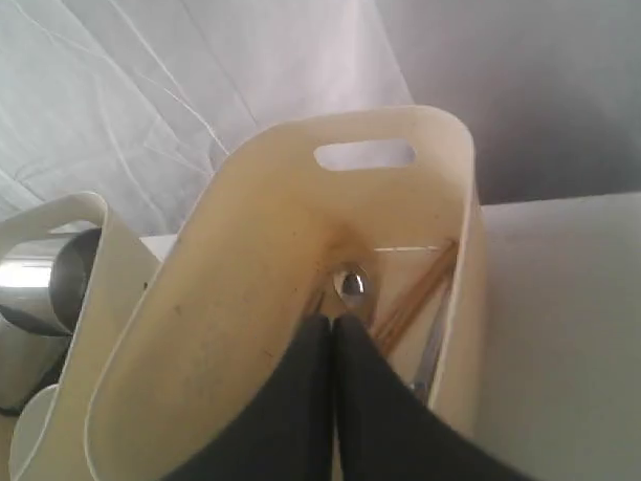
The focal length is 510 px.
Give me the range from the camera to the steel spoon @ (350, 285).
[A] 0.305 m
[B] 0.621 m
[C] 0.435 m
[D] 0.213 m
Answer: C
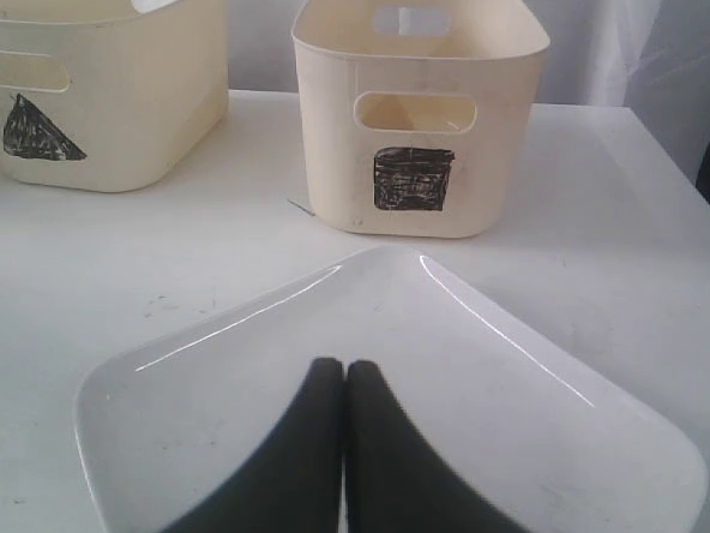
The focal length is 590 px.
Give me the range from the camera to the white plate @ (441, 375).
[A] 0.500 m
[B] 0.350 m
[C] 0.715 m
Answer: B
